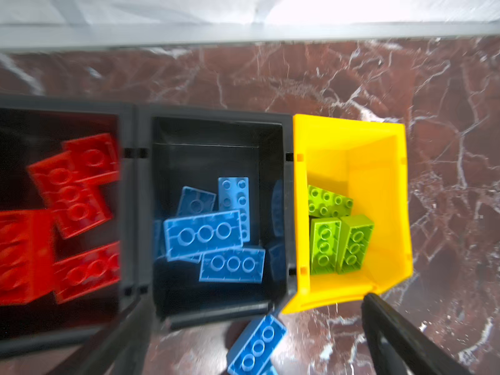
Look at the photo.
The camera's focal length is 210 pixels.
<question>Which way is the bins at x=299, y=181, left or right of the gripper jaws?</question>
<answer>Right.</answer>
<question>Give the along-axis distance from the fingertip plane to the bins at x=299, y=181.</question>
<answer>9.8 centimetres.</answer>
